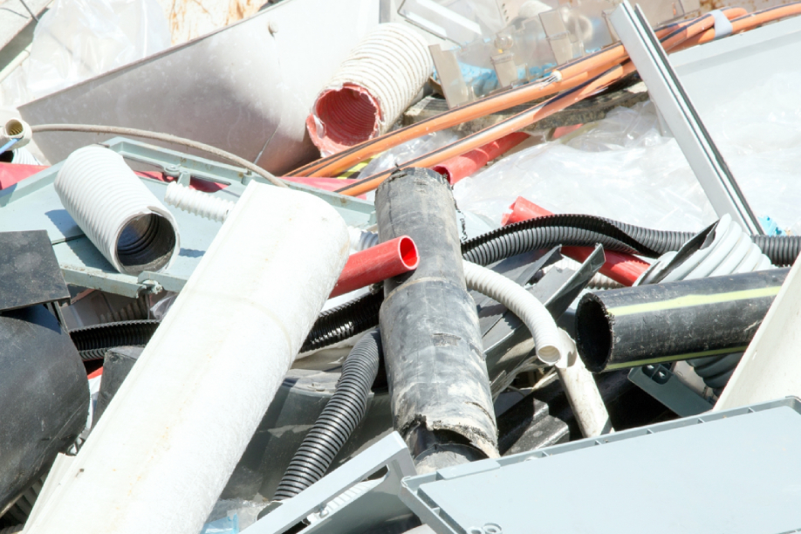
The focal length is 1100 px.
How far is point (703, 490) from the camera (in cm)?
134.2
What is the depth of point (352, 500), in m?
1.534
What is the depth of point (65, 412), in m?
1.695
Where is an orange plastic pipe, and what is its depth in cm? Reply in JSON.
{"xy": [491, 103], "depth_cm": 279.8}
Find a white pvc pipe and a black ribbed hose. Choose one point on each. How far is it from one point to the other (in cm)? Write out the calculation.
White pvc pipe: at (545, 345), depth ≈ 178.1 cm
Black ribbed hose: at (528, 243), depth ≈ 207.9 cm
Offset in the image plane ≈ 19.6 cm
Depth offset = 207.9 − 178.1 = 29.8 cm
Distance = √(offset in the image plane² + depth offset²) = √(19.6² + 29.8²) = 35.7 cm
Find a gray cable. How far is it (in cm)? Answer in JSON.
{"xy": [160, 138], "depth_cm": 232.5}
